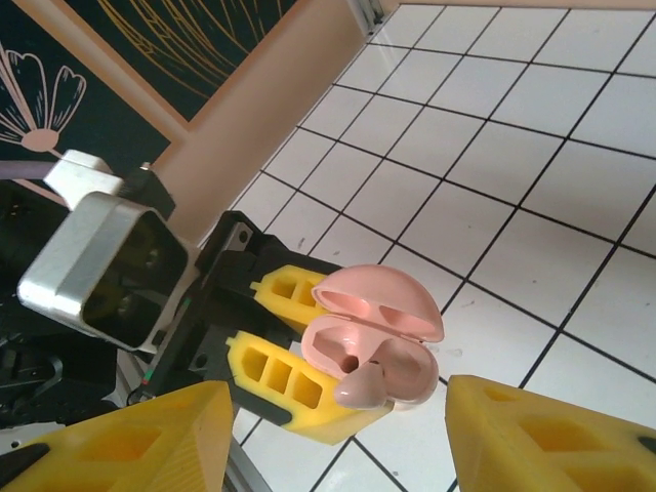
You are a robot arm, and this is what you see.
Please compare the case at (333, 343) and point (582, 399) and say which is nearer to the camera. case at (333, 343)
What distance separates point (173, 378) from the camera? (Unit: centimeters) 16.1
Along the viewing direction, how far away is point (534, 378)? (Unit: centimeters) 35.6
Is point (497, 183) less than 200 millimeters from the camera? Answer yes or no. No
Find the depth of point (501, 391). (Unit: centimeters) 8.0
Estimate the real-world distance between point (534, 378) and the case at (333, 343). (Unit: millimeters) 289
